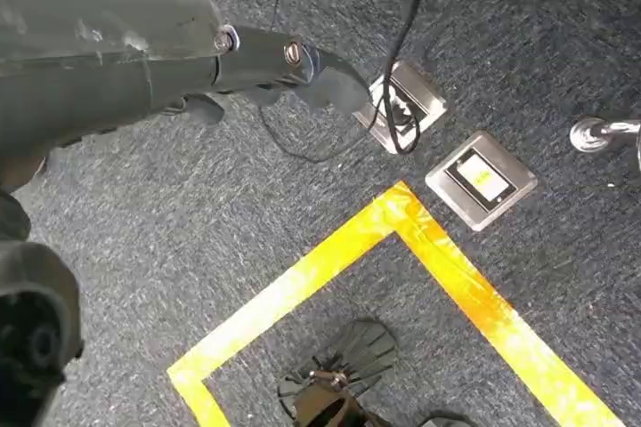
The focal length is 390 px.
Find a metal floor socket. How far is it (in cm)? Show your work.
Position in the image: (479, 180)
Endpoints: (453, 152), (509, 208)
Size in the image = √((509 − 453)² + (208 − 152)²) = 79 px
Physical size ≈ 11.5 cm
Distance from the camera = focal length × physical size / size in the image = 390 × 11.5 / 79 = 56.8 cm
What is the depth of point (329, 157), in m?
0.66
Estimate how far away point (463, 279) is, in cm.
58.3
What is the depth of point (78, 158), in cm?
87.0
